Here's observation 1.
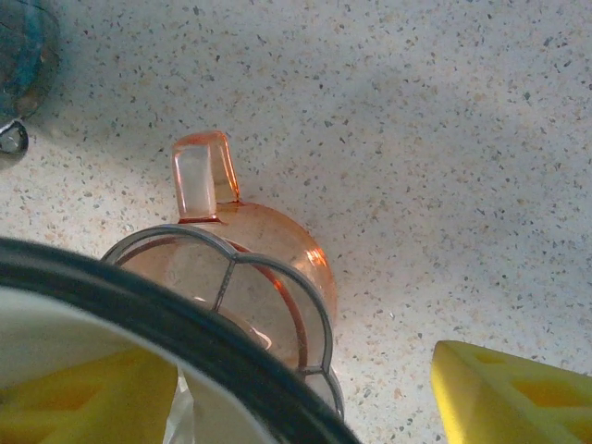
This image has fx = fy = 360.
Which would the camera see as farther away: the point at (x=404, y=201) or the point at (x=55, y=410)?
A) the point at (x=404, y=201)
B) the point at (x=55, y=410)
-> A
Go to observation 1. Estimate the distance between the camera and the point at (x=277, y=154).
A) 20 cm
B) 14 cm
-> A
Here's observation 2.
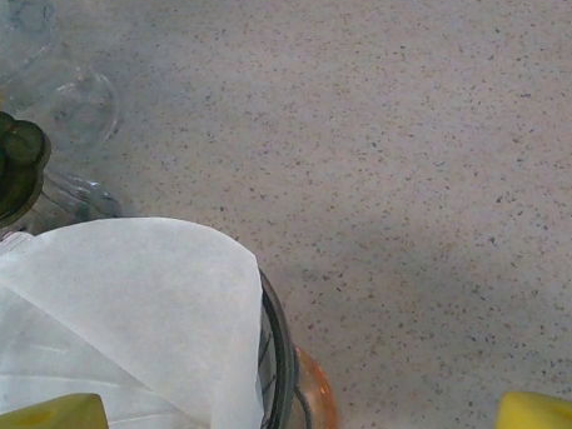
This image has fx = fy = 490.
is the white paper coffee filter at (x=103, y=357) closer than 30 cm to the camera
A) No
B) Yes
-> B
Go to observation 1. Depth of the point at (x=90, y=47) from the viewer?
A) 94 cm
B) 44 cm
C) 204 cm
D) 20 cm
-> D
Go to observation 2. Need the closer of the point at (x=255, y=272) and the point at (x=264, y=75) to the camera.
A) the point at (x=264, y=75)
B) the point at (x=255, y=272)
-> B
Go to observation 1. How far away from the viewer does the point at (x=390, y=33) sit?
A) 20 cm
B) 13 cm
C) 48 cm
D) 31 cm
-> A
